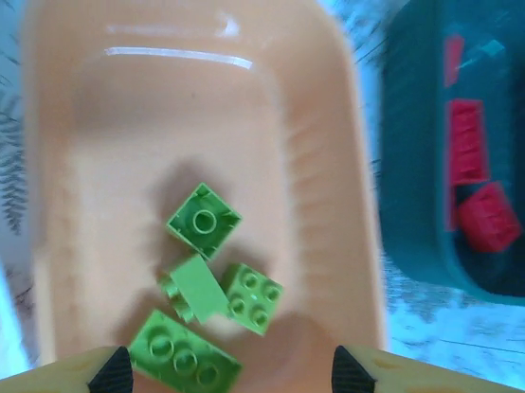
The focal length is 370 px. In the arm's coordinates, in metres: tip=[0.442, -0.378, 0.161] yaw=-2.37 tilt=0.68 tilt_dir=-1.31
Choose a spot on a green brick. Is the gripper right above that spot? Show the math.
Green brick: pixel (168, 352)
Where the gripper would land: (150, 317)
Offset right in the image ≈ 0.010 m
Offset up in the image ≈ -0.020 m
Image right, in the arm's axes = (cos(yaw), sin(yaw)) = (cos(-2.37), sin(-2.37)) = (-0.717, -0.697)
Image up, in the arm's axes = (-sin(yaw), cos(yaw)) = (0.697, -0.717)
Move = offset right × image right + offset up × image up = 0.010 × (-0.717, -0.697) + (-0.020) × (0.697, -0.717) = (-0.021, 0.007) m
New position = tip + move = (0.442, -0.378) + (-0.021, 0.007) = (0.421, -0.371) m
Distance to move = √((-0.021)² + 0.007²) = 0.022 m
Lined up (within 0.02 m)? 0.022 ≥ 0.02, so no
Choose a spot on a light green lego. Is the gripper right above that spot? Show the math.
Light green lego: pixel (252, 294)
Where the gripper would land: (150, 317)
Offset right in the image ≈ 0.056 m
Offset up in the image ≈ 0.012 m
Image right, in the arm's axes = (cos(yaw), sin(yaw)) = (cos(-2.37), sin(-2.37)) = (-0.717, -0.697)
Image up, in the arm's axes = (-sin(yaw), cos(yaw)) = (0.697, -0.717)
Move = offset right × image right + offset up × image up = 0.056 × (-0.717, -0.697) + 0.012 × (0.697, -0.717) = (-0.032, -0.048) m
New position = tip + move = (0.442, -0.378) + (-0.032, -0.048) = (0.410, -0.426) m
Distance to move = √((-0.032)² + (-0.048)²) = 0.058 m
Lined up (within 0.02 m)? 0.058 ≥ 0.02, so no
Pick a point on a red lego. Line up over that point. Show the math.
Red lego: pixel (490, 224)
Where the gripper would land: (150, 317)
Offset right in the image ≈ 0.260 m
Offset up in the image ≈ 0.059 m
Image right, in the arm's axes = (cos(yaw), sin(yaw)) = (cos(-2.37), sin(-2.37)) = (-0.717, -0.697)
Image up, in the arm's axes = (-sin(yaw), cos(yaw)) = (0.697, -0.717)
Move = offset right × image right + offset up × image up = 0.260 × (-0.717, -0.697) + 0.059 × (0.697, -0.717) = (-0.145, -0.224) m
New position = tip + move = (0.442, -0.378) + (-0.145, -0.224) = (0.297, -0.602) m
Distance to move = √((-0.145)² + (-0.224)²) = 0.267 m
Lined up already (within 0.02 m)? 0.267 ≥ 0.02, so no
